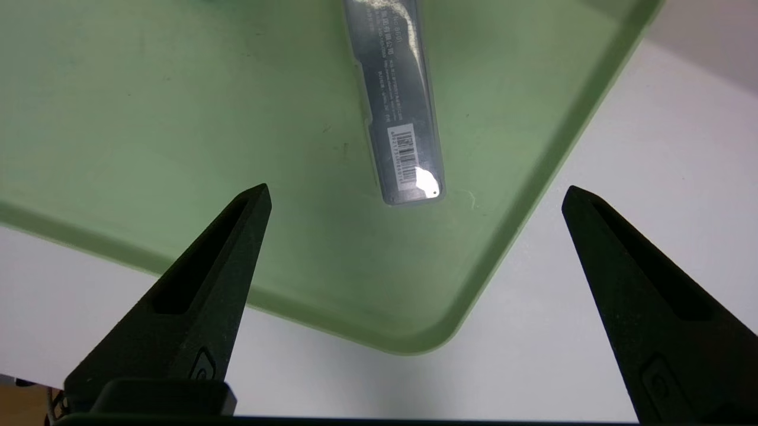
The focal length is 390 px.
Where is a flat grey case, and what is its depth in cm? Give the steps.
Position in the image: (402, 107)
Edges: (366, 103), (430, 94)
Apparent size = √((430 − 366)² + (103 − 94)²) = 65 px
Actual size ≈ 3.1 cm
Distance from the camera = focal length × actual size ÷ apparent size = 390 × 3.1 ÷ 65 = 18.6 cm
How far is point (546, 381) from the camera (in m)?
0.28
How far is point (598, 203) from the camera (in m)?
0.10
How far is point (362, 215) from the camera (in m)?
0.23
